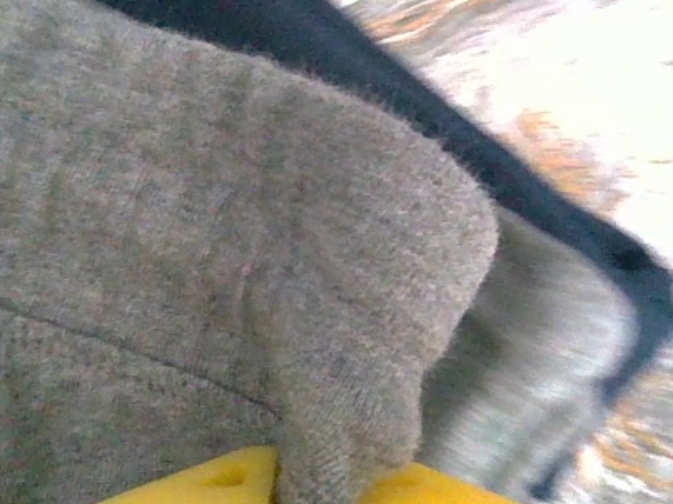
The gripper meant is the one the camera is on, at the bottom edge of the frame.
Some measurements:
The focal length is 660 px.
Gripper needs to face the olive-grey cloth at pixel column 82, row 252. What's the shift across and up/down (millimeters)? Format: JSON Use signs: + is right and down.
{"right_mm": -43, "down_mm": -15}
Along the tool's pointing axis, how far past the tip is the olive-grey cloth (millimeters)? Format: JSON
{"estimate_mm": 42}
